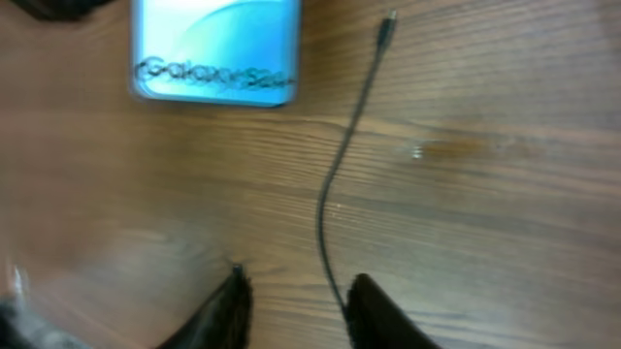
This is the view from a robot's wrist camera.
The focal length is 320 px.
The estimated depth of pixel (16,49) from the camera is 52.3 centimeters.
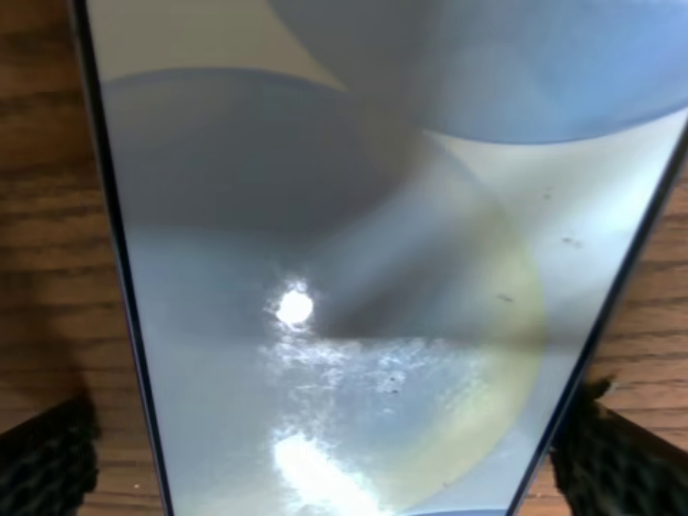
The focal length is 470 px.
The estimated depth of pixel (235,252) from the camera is 6.8 centimeters.
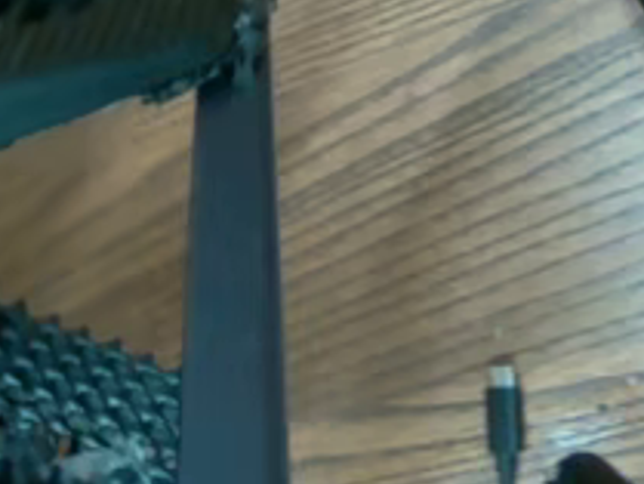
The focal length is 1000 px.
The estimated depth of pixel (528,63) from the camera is 34.1 centimeters.
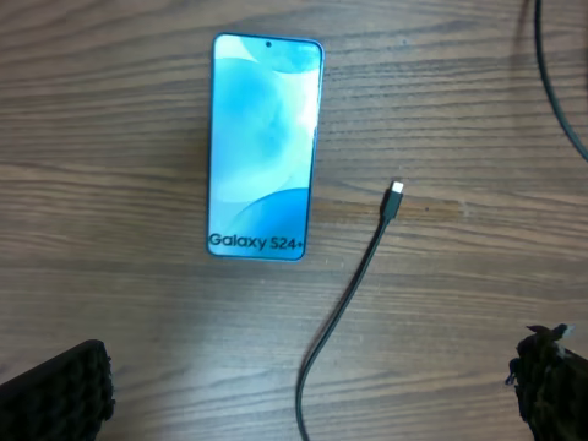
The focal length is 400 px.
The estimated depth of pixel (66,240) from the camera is 29.9 centimeters.
